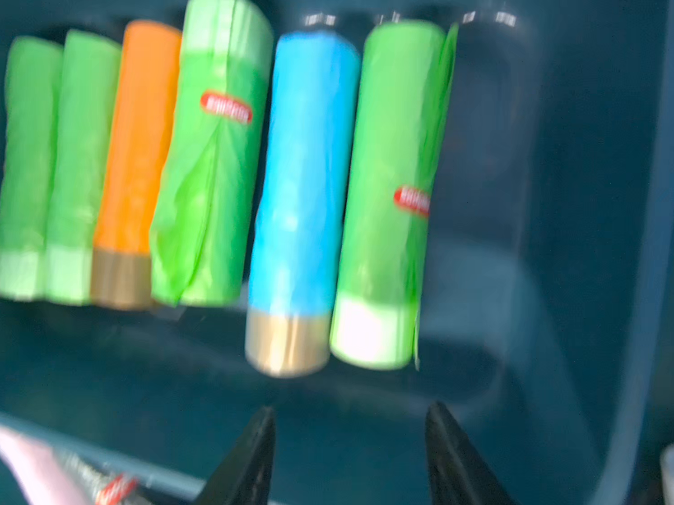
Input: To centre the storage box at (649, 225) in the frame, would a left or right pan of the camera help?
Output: right
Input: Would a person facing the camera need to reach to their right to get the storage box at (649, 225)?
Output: no
